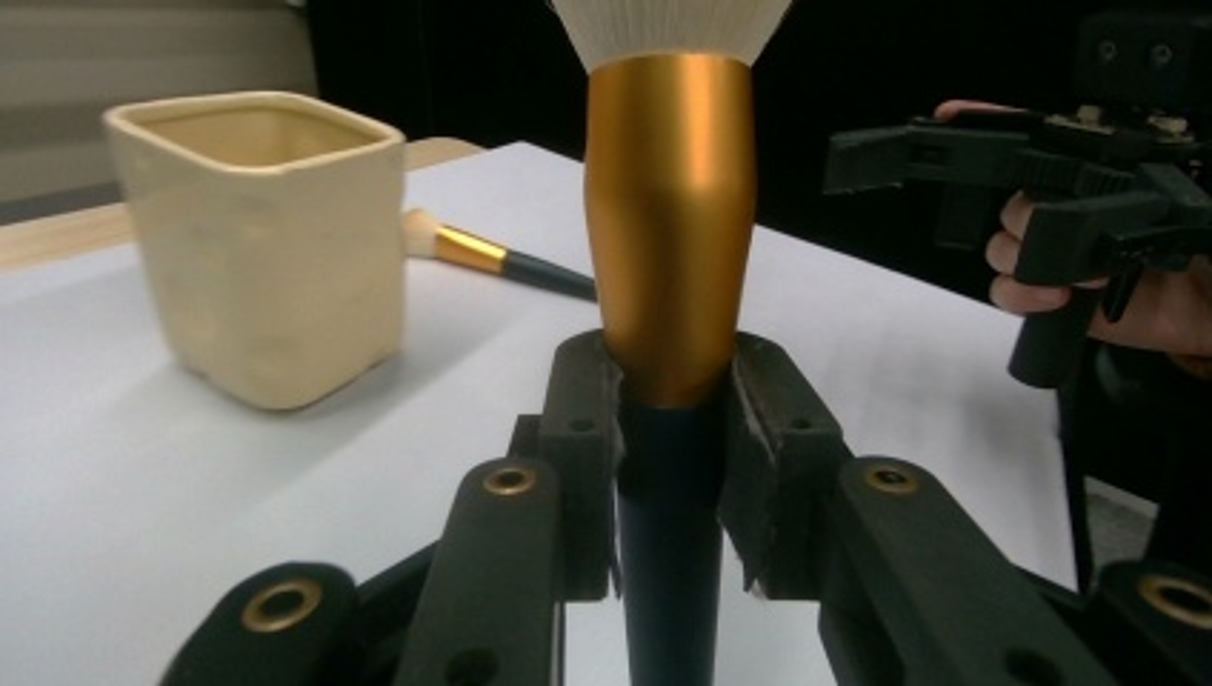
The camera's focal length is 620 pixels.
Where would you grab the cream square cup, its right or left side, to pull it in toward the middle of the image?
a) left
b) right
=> b
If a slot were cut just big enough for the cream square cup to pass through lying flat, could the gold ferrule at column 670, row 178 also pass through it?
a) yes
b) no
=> a
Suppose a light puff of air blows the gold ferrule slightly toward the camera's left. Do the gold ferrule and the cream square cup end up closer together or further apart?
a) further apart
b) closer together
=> b
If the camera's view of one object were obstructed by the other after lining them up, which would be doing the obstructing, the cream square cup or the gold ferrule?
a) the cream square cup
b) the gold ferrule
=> b
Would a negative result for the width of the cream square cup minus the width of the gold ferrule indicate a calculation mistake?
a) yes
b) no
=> a
